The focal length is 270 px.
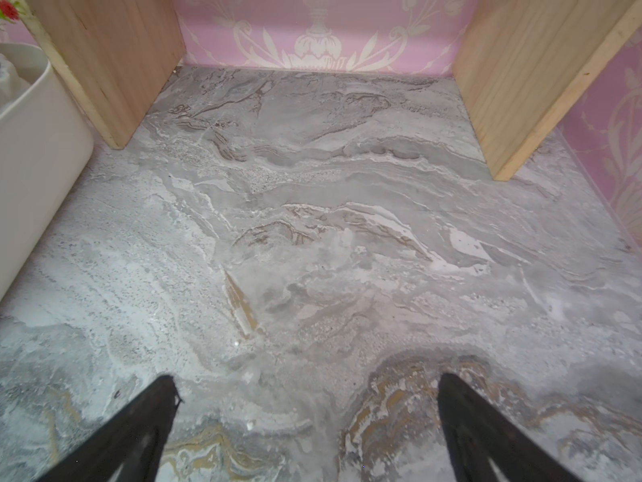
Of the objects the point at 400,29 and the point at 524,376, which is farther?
the point at 400,29

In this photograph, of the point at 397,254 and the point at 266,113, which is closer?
the point at 397,254

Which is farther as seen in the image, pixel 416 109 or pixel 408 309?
pixel 416 109

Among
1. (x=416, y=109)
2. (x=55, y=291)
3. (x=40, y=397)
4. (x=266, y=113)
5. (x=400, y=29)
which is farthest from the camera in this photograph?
(x=400, y=29)

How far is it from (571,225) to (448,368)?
0.176 meters

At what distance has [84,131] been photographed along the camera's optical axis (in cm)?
23.1

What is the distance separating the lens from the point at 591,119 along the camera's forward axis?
0.357 m

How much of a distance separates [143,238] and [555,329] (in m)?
0.315

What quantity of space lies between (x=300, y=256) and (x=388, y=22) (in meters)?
0.315

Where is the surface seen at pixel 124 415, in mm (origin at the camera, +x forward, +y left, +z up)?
(73, 55, -46)

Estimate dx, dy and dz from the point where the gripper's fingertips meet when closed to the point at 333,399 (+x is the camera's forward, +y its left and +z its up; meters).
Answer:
(0.071, -0.013, -0.041)

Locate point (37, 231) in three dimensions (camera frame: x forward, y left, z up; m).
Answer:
(0.196, 0.222, 0.007)

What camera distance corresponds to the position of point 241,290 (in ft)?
0.648

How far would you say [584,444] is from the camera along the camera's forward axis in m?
0.167

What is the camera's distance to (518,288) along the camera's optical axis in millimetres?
215

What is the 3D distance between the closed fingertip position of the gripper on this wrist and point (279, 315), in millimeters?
98

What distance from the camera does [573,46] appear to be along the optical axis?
0.650 feet

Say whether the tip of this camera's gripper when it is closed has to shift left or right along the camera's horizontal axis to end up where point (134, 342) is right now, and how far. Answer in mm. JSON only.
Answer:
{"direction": "left", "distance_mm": 119}

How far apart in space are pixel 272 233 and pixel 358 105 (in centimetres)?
19.6

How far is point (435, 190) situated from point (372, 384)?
0.565 ft

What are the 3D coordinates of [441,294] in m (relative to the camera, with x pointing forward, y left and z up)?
(0.208, -0.089, -0.037)

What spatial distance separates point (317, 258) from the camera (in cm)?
21.6

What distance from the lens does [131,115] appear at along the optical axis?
0.881 feet

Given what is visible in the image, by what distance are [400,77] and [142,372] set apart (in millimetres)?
403

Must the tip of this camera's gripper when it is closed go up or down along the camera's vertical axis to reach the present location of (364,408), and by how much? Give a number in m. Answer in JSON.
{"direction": "down", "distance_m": 0.045}

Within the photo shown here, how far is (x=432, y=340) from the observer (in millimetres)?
190

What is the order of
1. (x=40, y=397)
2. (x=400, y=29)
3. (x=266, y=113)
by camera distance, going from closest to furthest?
(x=40, y=397) < (x=266, y=113) < (x=400, y=29)
